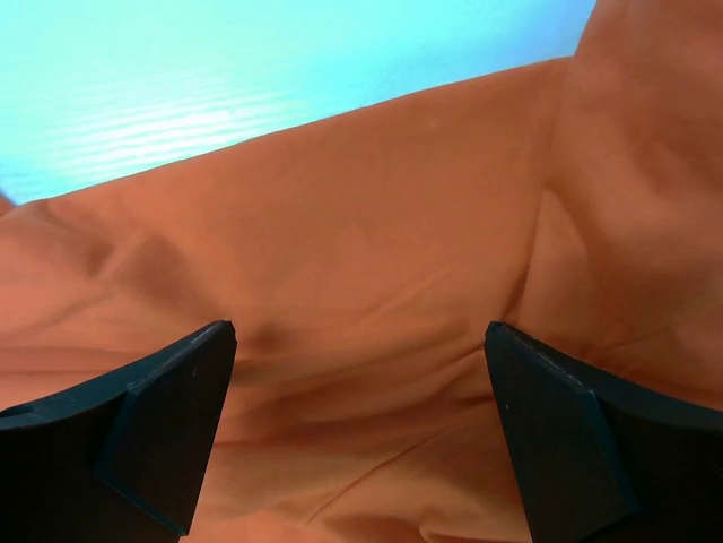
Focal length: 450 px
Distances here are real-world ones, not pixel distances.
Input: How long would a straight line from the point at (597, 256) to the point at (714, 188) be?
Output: Approximately 3.3 centimetres.
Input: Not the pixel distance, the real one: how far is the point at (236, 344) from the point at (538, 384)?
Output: Approximately 9.8 centimetres.
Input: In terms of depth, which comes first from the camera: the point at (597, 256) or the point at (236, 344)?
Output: The point at (597, 256).
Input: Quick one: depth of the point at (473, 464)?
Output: Approximately 14.2 centimetres.
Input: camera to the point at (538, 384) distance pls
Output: Approximately 10.3 centimetres.
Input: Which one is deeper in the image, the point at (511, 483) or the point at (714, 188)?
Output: The point at (511, 483).
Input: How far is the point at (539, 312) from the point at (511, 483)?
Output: Approximately 5.4 centimetres.
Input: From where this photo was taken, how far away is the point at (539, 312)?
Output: Approximately 14.4 centimetres.
